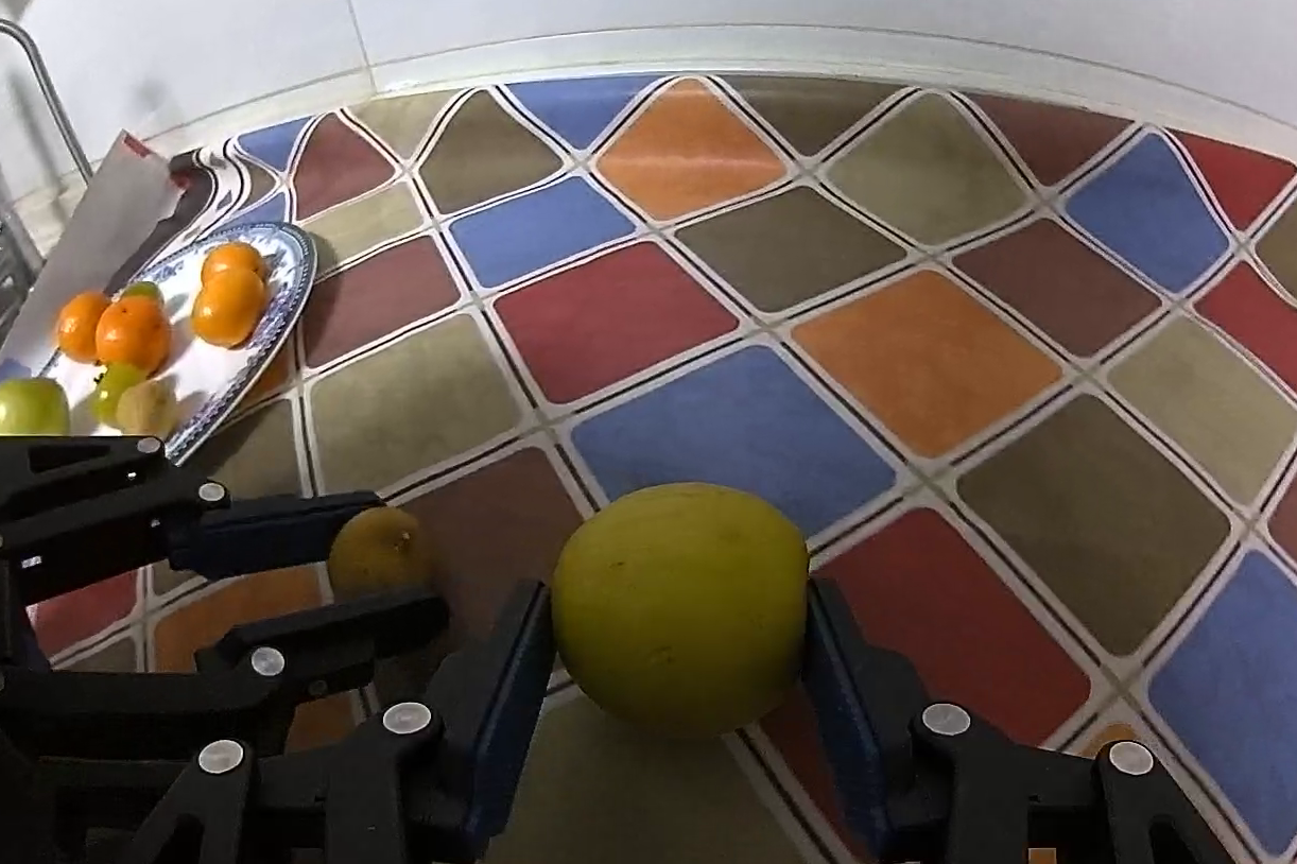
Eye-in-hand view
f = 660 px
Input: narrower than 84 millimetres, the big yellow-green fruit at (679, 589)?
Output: yes
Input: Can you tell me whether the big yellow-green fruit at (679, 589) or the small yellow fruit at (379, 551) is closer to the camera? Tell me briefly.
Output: Closer: the big yellow-green fruit
